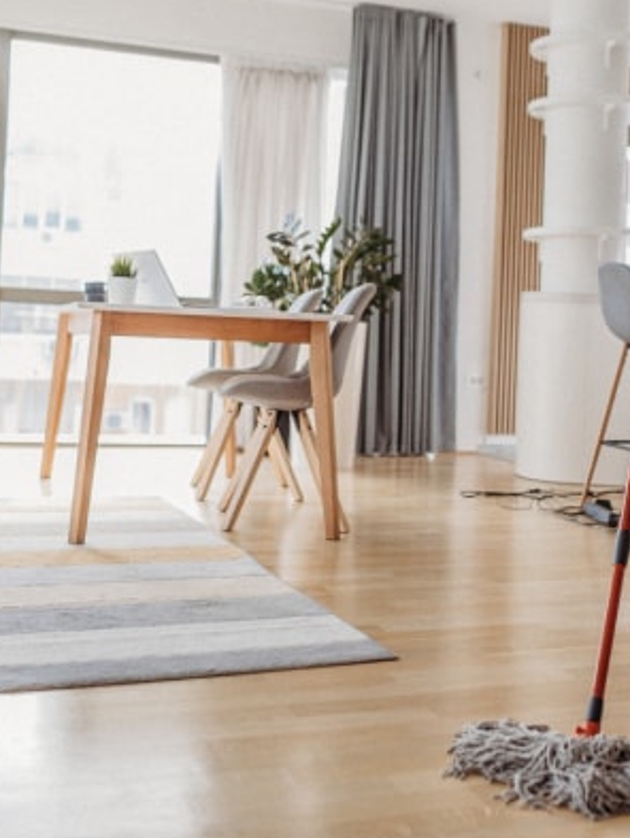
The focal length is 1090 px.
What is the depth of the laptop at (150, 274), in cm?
416.0
